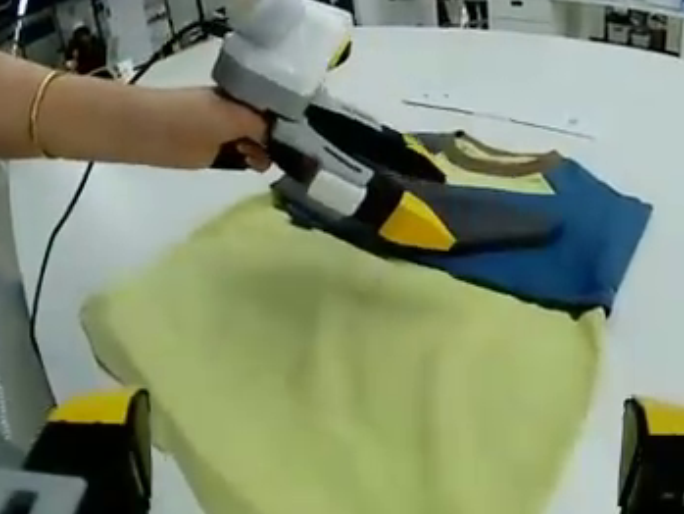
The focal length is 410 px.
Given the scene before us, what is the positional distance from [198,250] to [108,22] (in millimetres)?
6400

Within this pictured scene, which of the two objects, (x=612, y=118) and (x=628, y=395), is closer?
(x=628, y=395)

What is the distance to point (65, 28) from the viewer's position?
4.271m

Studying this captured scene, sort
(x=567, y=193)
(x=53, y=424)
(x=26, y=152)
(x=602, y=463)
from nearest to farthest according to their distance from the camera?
(x=53, y=424) < (x=602, y=463) < (x=26, y=152) < (x=567, y=193)

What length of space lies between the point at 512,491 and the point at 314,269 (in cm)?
21.2

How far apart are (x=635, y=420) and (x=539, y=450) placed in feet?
0.363

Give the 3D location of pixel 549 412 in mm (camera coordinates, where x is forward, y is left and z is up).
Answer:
(192, -109, -88)

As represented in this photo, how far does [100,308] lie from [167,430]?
0.498 ft

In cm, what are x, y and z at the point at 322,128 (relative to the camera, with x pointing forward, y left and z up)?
(28.9, 1.5, 9.3)

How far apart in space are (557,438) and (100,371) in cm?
30.7

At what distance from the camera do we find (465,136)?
44.7 centimetres

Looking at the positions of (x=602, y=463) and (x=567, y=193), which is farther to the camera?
(x=567, y=193)

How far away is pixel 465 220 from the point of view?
32.6 cm

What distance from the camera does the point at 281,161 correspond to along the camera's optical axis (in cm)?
23.7

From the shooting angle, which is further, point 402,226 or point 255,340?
point 255,340

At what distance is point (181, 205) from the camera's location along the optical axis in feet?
1.477

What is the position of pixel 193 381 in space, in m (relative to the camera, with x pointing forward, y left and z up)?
(0.251, 0.098, -0.083)

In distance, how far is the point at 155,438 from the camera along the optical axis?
222mm

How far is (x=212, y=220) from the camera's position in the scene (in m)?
0.397

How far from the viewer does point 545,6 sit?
5.732ft

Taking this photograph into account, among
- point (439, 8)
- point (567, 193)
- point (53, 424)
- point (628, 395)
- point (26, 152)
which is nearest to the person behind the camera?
point (53, 424)

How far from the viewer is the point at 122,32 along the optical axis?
485.7 centimetres

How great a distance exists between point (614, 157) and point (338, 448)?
398 mm
